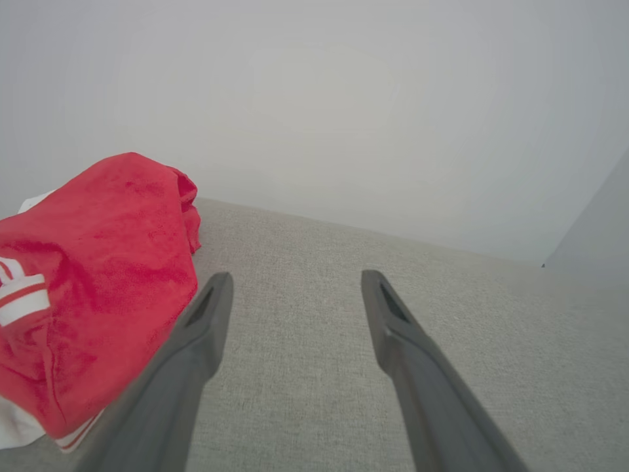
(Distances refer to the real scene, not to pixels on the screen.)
Euclidean distance point (181, 350) to point (411, 21):
60 cm
extra camera distance point (514, 66) compared to point (181, 350):
48 cm
more distant: point (90, 120) or point (135, 220):
Point (90, 120)
Distance (point (135, 220), point (521, 321)):
38 cm
point (411, 21) camera range:
51 cm
